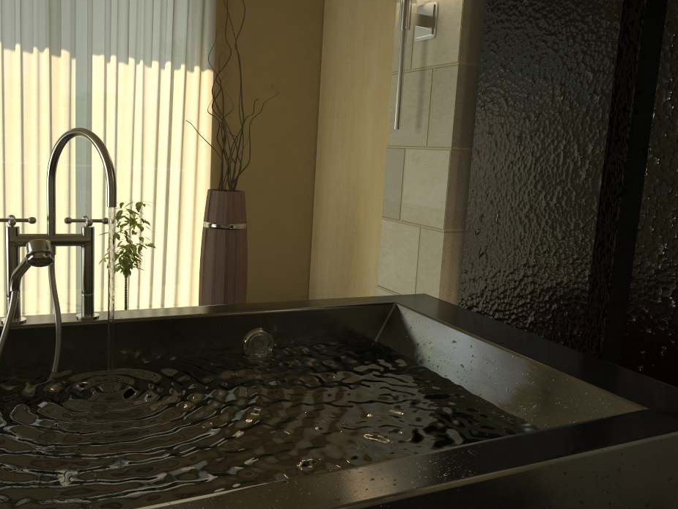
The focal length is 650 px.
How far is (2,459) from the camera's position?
1.11 meters

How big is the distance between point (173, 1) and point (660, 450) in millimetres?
3400

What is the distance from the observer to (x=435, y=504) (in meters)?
0.88

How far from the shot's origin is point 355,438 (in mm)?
1271

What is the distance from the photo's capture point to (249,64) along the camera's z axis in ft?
12.8

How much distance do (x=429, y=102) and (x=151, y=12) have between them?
186 cm

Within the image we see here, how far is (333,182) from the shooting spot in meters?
4.00

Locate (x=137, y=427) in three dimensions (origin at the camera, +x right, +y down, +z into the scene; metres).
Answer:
(-0.39, 0.33, 1.26)

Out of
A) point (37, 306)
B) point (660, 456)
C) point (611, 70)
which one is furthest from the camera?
point (37, 306)

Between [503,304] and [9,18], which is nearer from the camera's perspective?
[503,304]

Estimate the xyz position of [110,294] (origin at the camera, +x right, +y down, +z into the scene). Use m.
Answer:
(-0.50, 0.09, 1.41)

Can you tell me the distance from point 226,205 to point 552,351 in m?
1.99

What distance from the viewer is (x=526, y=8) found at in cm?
209

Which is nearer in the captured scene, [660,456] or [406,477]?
[406,477]

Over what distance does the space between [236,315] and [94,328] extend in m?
0.36

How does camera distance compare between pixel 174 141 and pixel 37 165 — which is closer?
pixel 37 165

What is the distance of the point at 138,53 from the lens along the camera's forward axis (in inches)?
141

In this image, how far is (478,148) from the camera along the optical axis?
2312 mm

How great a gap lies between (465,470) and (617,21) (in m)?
1.40

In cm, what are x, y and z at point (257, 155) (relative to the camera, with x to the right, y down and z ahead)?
(-50, -61, 402)

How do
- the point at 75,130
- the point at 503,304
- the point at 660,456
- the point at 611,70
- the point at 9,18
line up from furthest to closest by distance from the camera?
the point at 9,18
the point at 503,304
the point at 611,70
the point at 75,130
the point at 660,456

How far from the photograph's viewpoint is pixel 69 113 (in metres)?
3.47

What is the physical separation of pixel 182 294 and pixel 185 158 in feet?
2.63
